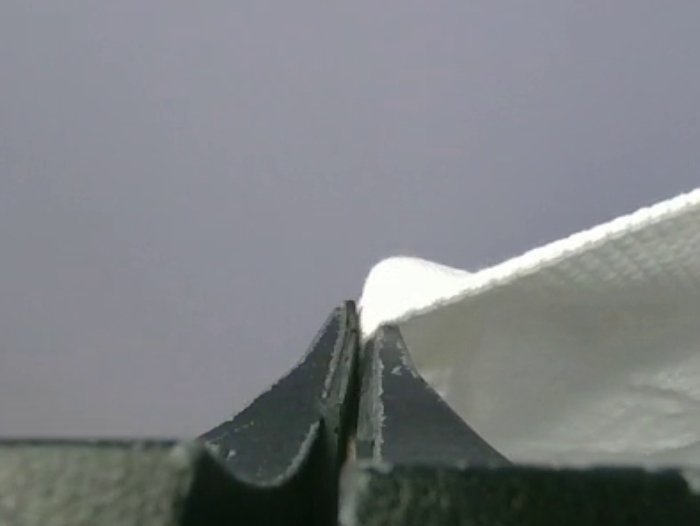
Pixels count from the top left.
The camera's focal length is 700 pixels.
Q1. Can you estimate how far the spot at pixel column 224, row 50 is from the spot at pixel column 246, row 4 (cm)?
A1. The distance is about 3.8 centimeters.

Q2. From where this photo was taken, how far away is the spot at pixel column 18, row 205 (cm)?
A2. 53.7 centimeters from the camera.

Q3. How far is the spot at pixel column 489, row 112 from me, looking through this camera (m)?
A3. Maybe 0.634 meters.

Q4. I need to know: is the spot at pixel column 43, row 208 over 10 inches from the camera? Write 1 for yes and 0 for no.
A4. 1

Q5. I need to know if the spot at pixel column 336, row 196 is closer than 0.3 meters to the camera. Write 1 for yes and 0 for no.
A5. 0

